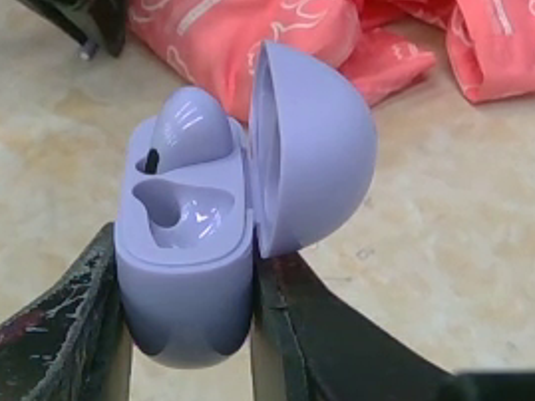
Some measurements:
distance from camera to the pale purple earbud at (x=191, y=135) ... 127 millimeters
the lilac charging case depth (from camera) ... 118 millimeters
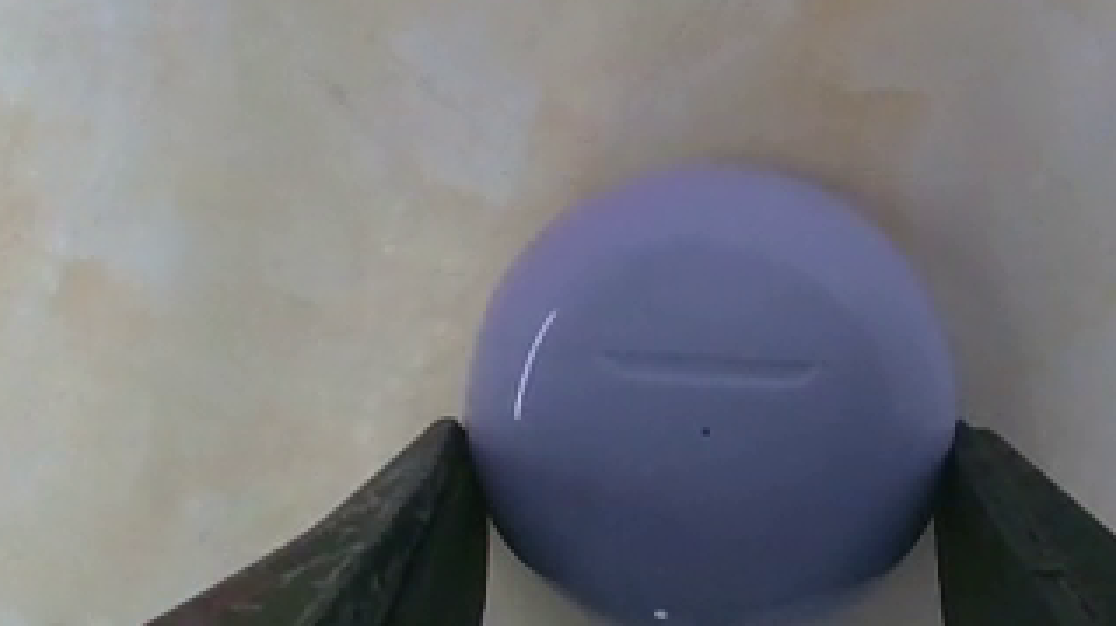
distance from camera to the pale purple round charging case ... 128 millimeters
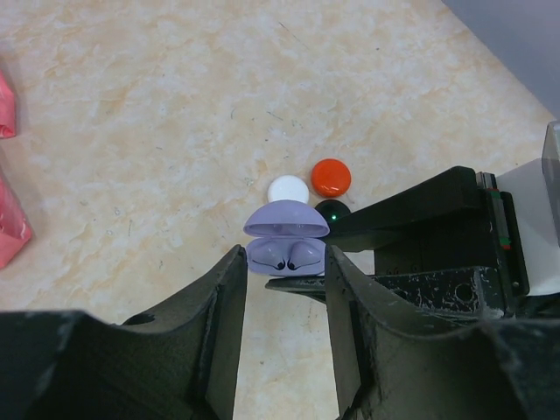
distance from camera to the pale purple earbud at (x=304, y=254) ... 186 millimeters
